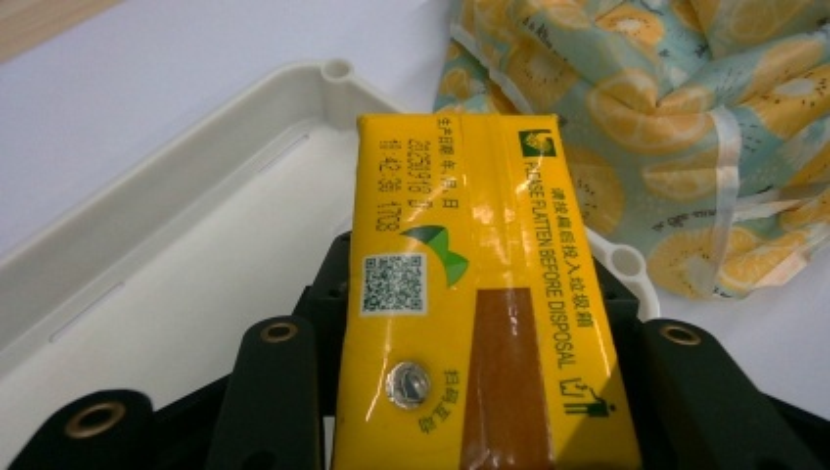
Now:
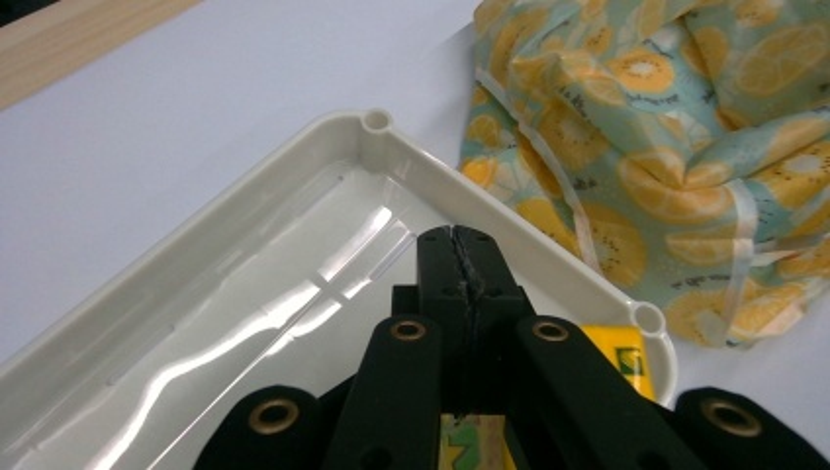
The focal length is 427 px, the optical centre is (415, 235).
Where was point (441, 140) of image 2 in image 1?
[415, 98]
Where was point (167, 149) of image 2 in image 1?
[131, 113]
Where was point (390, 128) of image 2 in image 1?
[351, 76]
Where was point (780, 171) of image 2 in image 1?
[768, 95]
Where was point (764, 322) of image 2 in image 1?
[763, 272]
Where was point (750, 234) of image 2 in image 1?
[734, 160]
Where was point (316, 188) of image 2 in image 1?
[280, 147]
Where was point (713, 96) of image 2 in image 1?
[706, 50]
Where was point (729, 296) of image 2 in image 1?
[716, 235]
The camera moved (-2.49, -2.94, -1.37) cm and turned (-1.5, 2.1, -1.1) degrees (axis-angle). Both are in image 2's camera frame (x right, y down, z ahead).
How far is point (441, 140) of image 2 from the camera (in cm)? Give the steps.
In image 1: (415, 98)
Lens distortion: small
Corrected for the turn = (415, 98) rotated by (1.5, -2.1, 1.1) degrees = (402, 85)
Parallax in y = 85 - 140 = -55 px
Pixels from centre = 85 - 235 = -150 px
Depth = (focal length · move down - pixels from centre · move ahead) / parallax = (427 · (-2.94) - (-150) · (-1.37)) / (-55) = (-1255.38 - 205.5) / (-55) = -1460.88 / (-55) = 26.6 cm
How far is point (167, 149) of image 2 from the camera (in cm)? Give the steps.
In image 1: (131, 113)
Lens distortion: small
Corrected for the turn = (131, 113) rotated by (1.5, -2.1, 1.1) degrees = (108, 92)
Parallax in x = 108 - 167 = -59 px
Pixels from centre = 108 - 415 = -307 px
Depth = (focal length · move right - pixels from centre · move ahead) / parallax = (427 · (-2.49) - (-307) · (-1.37)) / (-59) = (-1063.23 - 420.59) / (-59) = -1483.82 / (-59) = 25.1 cm
